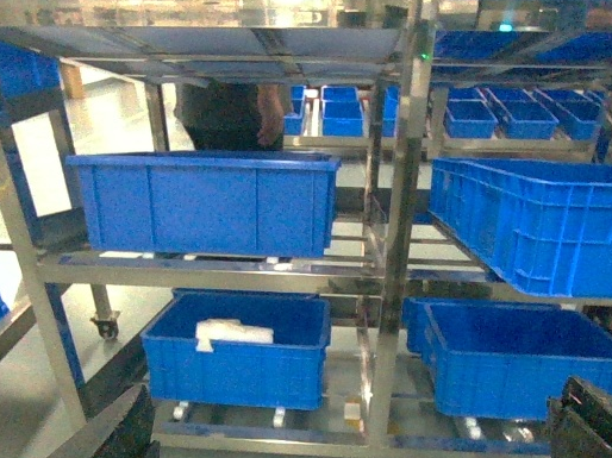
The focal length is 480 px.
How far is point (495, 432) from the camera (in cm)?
123.9
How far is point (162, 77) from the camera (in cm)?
124.3
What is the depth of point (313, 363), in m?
1.08
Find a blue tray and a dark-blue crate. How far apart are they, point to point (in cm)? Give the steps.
Blue tray: pixel (498, 359), depth ≈ 106.6 cm
Dark-blue crate: pixel (278, 375), depth ≈ 110.5 cm
Offset in the image plane ≈ 49.2 cm
Depth offset = 110.5 - 106.6 = 3.9 cm
Distance = √(offset in the image plane² + depth offset²) = √(49.2² + 3.9²) = 49.4 cm
